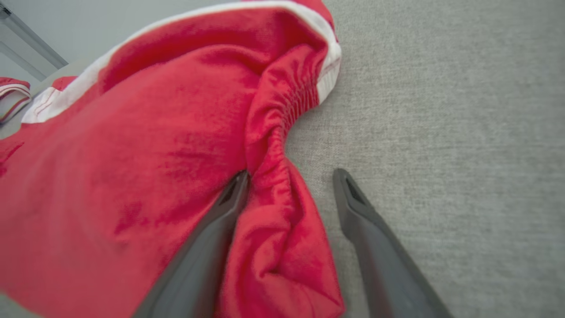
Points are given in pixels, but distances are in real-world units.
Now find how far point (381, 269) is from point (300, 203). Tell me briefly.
About 3.3 centimeters.
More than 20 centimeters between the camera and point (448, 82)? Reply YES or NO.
NO
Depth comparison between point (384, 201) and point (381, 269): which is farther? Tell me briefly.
Probably point (384, 201).
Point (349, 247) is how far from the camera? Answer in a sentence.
The depth is 7.9 centimeters.
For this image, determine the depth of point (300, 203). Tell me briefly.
Roughly 8.4 centimeters from the viewpoint.
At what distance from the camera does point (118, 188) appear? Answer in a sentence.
Point (118, 188) sits about 8.0 centimeters away.
